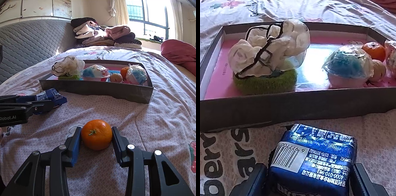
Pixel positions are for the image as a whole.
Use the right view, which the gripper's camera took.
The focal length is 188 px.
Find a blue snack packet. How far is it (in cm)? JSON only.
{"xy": [314, 169], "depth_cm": 10.7}
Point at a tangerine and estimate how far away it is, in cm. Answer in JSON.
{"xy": [374, 51], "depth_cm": 26.1}
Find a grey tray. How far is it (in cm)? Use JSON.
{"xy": [241, 109], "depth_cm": 15.2}
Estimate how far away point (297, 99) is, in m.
0.160
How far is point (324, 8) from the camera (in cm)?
51.5
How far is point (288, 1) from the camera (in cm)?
54.1
